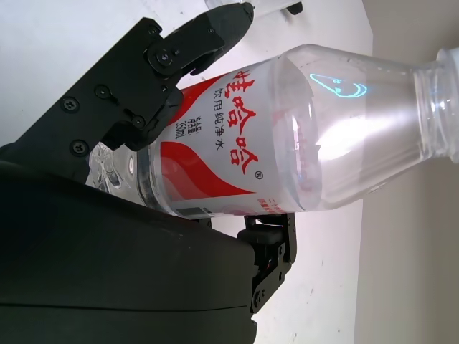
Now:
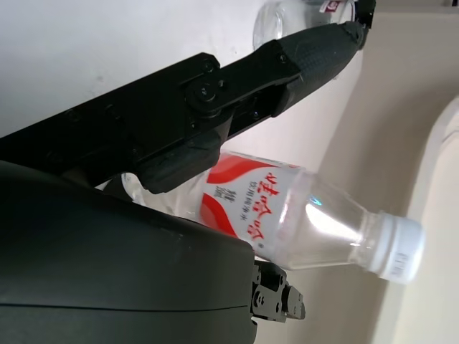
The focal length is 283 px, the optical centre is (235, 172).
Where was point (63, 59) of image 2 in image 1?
out of view
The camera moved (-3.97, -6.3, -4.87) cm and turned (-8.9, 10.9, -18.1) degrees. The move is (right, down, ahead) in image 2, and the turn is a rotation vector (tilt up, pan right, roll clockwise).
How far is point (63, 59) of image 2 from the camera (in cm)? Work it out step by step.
In image 1: out of view, so can't triangulate
Depth by eye: about 13.9 cm
